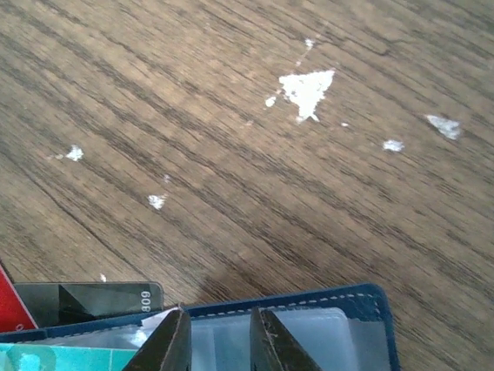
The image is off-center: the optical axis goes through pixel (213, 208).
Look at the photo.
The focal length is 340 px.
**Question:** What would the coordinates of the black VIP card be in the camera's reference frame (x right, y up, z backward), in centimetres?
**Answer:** -5.2, -3.2, -11.0

